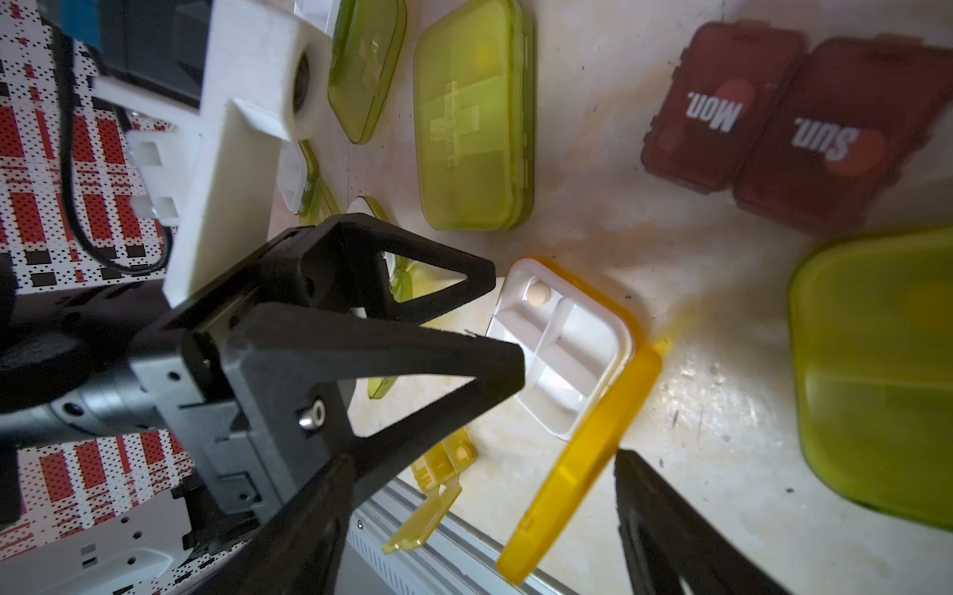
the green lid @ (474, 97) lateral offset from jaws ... 3 mm left.
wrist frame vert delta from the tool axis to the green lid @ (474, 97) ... 94 mm up.
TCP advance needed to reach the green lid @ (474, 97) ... 115 mm.
